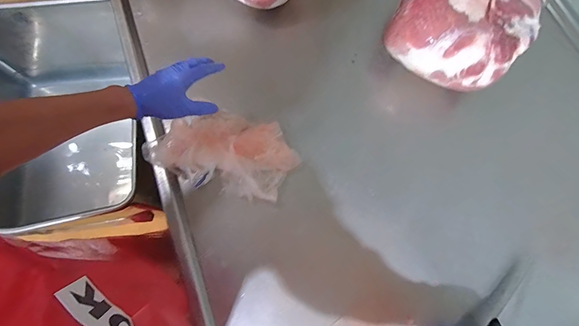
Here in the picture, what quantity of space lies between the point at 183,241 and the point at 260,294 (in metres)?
0.192

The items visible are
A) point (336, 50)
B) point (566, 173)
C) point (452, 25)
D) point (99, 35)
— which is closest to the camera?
point (452, 25)

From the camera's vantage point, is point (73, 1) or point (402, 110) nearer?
point (402, 110)

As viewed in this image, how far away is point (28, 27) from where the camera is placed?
3.316 feet

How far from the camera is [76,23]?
1.039 meters

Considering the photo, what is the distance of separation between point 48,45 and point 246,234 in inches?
42.74

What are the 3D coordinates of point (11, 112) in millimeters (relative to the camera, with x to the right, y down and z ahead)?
(-355, -65, 391)

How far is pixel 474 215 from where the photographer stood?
76.7 centimetres

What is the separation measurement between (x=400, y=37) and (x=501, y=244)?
0.506m

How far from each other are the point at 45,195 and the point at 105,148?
284mm

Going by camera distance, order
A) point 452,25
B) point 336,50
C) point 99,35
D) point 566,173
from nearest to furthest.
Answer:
point 452,25 < point 336,50 < point 566,173 < point 99,35

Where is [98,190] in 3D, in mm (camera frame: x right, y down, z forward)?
(-763, 111, 1243)

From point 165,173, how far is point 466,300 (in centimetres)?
68.9

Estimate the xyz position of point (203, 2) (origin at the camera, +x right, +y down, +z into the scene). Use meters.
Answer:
(-0.228, -0.423, 0.822)

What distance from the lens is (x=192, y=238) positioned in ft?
2.180

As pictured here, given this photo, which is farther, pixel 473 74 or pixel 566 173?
pixel 566 173

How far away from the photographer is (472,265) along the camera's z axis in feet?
2.342

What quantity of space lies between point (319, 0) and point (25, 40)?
3.358ft

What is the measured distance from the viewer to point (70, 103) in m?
0.434

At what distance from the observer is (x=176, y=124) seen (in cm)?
68.4

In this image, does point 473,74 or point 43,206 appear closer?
point 473,74

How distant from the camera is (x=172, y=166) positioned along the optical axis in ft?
2.232

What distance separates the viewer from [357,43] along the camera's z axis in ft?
2.666
